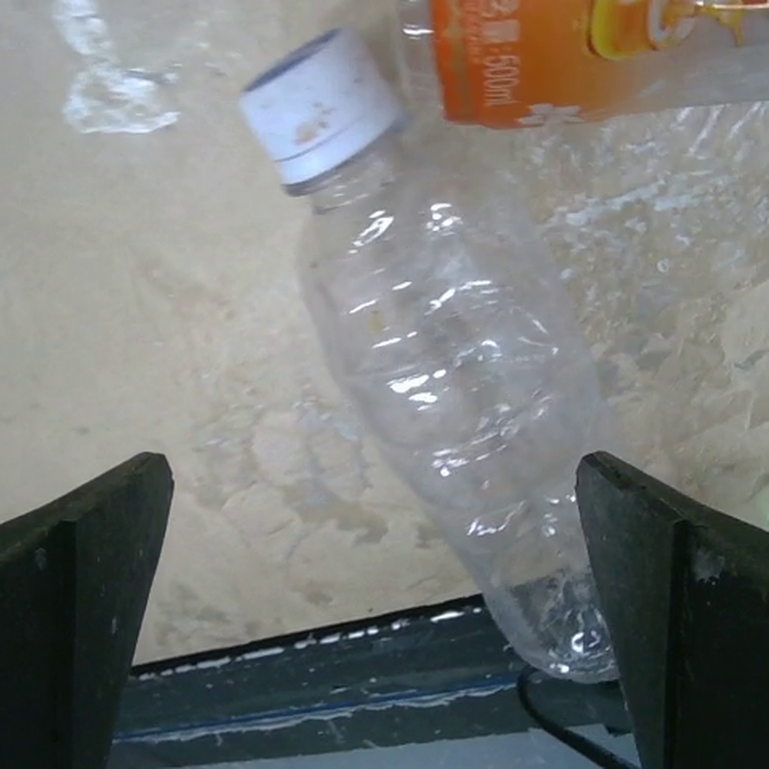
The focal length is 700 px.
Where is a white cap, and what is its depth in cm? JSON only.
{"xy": [322, 104], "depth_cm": 14.0}
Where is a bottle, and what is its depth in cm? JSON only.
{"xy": [439, 305], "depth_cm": 20.8}
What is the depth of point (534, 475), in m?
0.25
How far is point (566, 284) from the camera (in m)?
0.21
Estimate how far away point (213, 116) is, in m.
0.19
